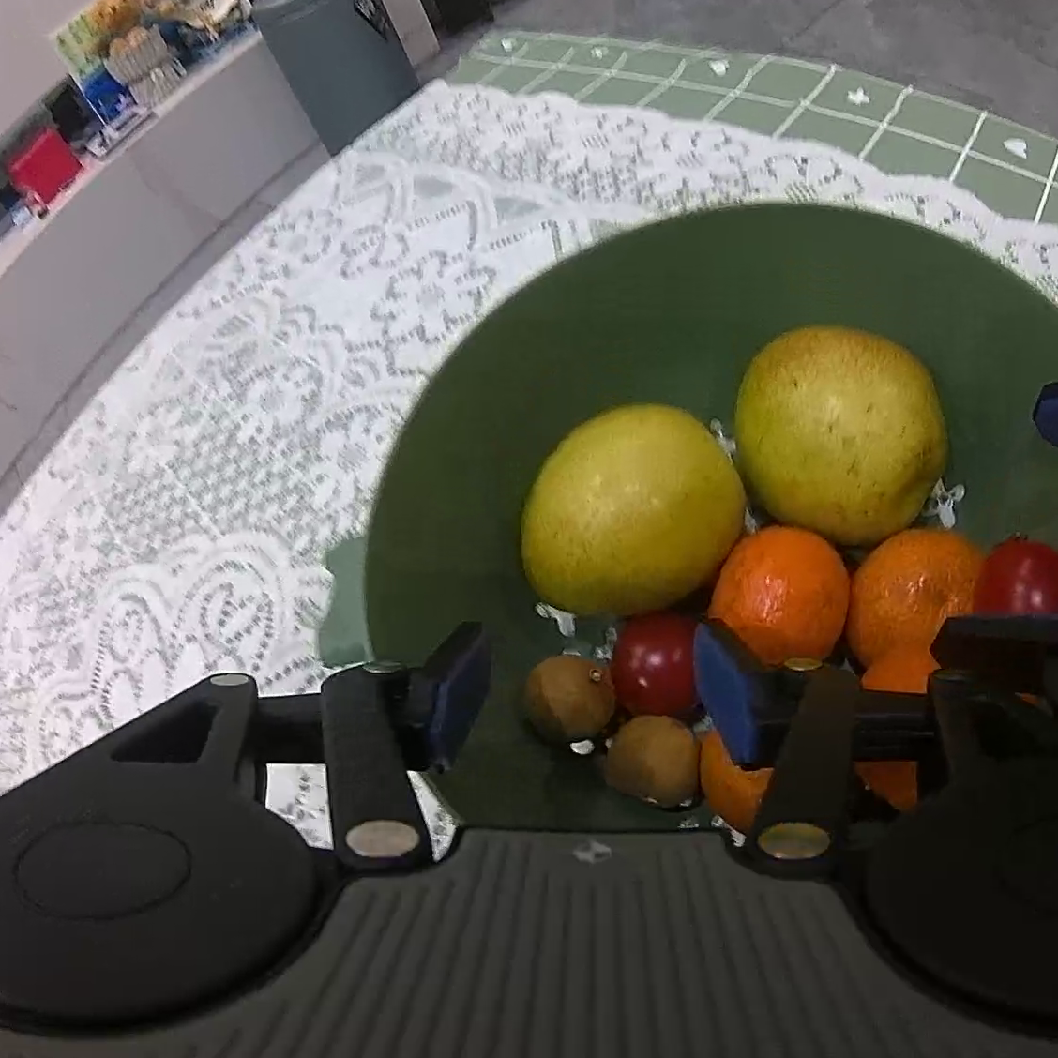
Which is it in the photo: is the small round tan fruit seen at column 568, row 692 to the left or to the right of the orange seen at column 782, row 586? left
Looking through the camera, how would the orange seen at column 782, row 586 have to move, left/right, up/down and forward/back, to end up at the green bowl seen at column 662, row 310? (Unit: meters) left 0.028 / up 0.081 / forward 0.037
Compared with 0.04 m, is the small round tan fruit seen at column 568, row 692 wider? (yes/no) No.
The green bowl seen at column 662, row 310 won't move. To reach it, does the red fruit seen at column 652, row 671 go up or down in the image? up
